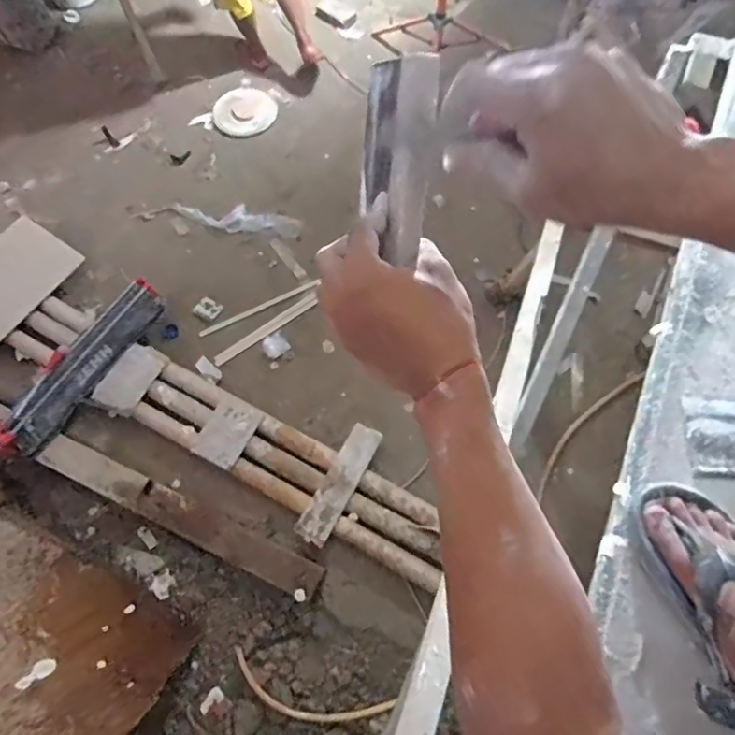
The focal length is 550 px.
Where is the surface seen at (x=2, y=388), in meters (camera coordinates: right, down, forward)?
(-1.453, 0.084, 2.200)

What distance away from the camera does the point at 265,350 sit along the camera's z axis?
6.935 ft

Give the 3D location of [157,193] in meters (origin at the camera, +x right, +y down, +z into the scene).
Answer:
(-0.974, -0.810, 2.567)

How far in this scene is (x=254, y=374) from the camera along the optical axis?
210.8 cm

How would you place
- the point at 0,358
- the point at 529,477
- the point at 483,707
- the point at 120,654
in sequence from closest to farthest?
the point at 483,707
the point at 120,654
the point at 529,477
the point at 0,358

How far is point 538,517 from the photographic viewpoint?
0.319m

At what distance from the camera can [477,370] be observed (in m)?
0.327

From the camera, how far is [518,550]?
0.984 feet

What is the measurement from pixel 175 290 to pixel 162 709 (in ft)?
5.172

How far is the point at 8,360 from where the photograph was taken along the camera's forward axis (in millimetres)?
2262

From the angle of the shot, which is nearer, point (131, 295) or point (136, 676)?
point (136, 676)

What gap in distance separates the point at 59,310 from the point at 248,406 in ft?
3.076

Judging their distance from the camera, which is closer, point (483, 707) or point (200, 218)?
point (483, 707)

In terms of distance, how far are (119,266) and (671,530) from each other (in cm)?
237.3

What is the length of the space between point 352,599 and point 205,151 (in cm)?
214.2

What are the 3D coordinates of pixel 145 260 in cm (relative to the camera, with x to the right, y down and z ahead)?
(-98.6, -47.5, 245.5)

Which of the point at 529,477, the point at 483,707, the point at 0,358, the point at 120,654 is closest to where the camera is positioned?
the point at 483,707

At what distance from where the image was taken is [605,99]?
0.268 m

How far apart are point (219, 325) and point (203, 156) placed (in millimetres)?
991

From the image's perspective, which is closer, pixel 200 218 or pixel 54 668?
pixel 54 668

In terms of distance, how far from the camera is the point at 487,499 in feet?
1.010

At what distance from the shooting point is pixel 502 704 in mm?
273

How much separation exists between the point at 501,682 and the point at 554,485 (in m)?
1.883
